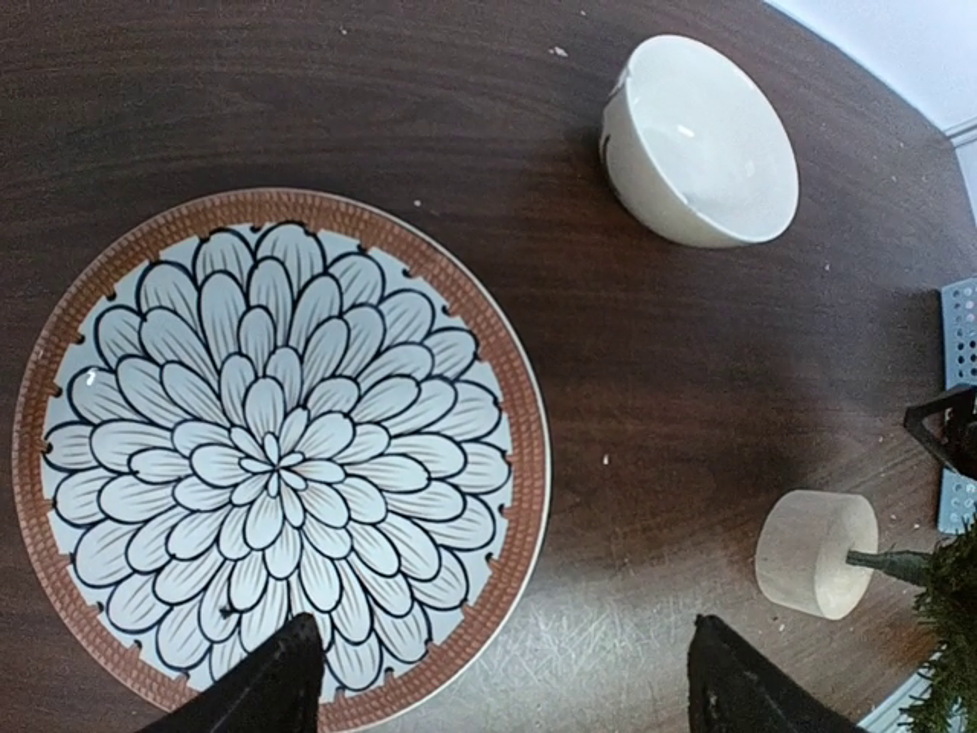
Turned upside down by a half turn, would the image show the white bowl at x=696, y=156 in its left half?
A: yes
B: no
A: yes

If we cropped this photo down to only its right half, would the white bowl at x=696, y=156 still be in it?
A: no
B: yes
B: yes

